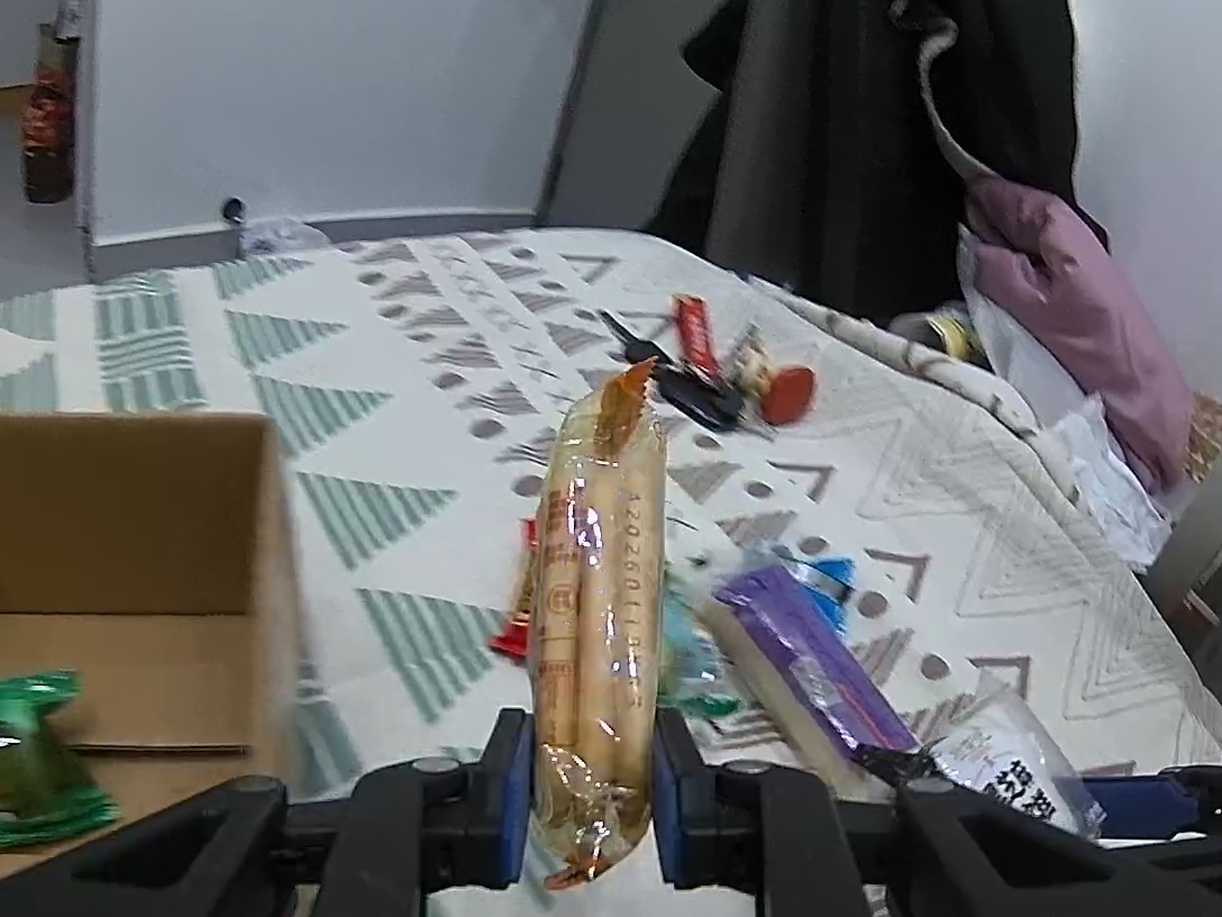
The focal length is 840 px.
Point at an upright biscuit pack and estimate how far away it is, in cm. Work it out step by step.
Position in the image: (599, 610)
Endpoints: (530, 623), (661, 627)
Apparent size = √((661 - 530)² + (627 - 623)²) = 131 px
Real size ≈ 2.4 cm
Depth = focal length × real size / apparent size = 840 × 2.4 / 131 = 15.4 cm
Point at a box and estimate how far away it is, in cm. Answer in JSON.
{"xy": [39, 589], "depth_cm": 28.7}
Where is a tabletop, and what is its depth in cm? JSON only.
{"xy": [401, 364], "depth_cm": 48.2}
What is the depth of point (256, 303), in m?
0.50
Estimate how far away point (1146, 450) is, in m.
0.66
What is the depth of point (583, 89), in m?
1.54
